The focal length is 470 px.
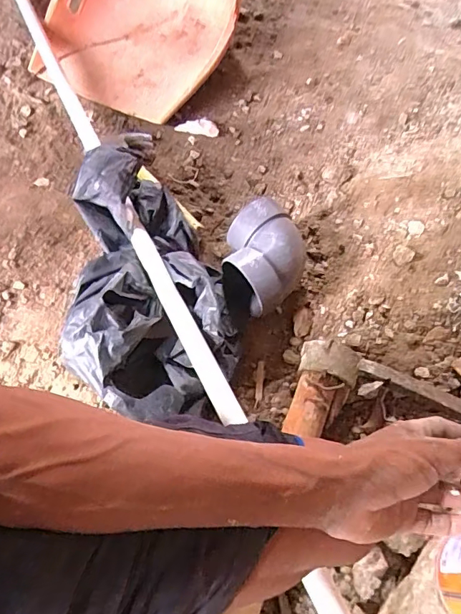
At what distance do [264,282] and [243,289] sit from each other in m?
0.069

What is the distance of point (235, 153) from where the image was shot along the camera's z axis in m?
0.864

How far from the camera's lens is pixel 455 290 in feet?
2.223

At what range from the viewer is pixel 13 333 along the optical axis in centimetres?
69.1

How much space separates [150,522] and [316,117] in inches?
31.64

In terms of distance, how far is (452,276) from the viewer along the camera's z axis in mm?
696

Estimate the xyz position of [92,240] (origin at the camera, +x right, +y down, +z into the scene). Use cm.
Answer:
(-22.3, -10.8, 75.9)

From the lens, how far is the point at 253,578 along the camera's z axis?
0.339 metres

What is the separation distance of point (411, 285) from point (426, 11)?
728 millimetres

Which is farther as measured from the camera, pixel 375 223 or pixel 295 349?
pixel 375 223

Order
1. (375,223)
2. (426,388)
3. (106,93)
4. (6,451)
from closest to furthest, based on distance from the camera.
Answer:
(6,451) → (426,388) → (375,223) → (106,93)

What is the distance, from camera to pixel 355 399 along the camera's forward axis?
0.593 metres

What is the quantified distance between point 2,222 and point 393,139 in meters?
0.700

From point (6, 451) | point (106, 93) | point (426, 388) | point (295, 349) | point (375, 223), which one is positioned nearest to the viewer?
point (6, 451)

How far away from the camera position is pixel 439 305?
2.172 ft

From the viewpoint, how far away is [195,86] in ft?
2.829

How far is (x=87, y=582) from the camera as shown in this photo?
293 millimetres

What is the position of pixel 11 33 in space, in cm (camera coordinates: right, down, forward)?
(-49.0, -61.2, 105.1)

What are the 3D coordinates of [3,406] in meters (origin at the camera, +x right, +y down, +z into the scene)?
(-0.139, 0.061, 0.287)

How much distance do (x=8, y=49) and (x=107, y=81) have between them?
0.266 m

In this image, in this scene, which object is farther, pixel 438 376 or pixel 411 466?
pixel 438 376

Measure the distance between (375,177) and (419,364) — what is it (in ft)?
1.171

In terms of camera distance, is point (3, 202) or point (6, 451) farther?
point (3, 202)
